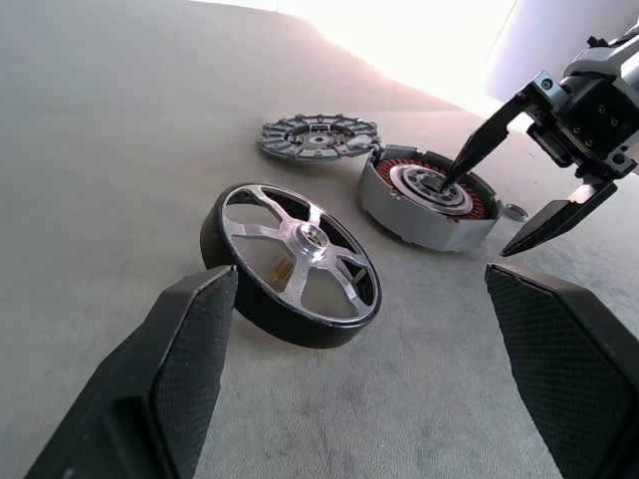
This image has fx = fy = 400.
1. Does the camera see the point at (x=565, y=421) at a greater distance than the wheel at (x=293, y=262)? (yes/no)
no
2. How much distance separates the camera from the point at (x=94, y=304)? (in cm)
approximately 14.3 centimetres
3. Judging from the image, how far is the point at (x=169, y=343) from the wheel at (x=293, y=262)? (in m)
approximately 0.098 metres
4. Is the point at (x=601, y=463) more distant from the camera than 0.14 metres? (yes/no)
no
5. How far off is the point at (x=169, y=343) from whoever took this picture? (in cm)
approximately 6.4 centimetres
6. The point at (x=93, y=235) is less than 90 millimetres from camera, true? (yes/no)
no
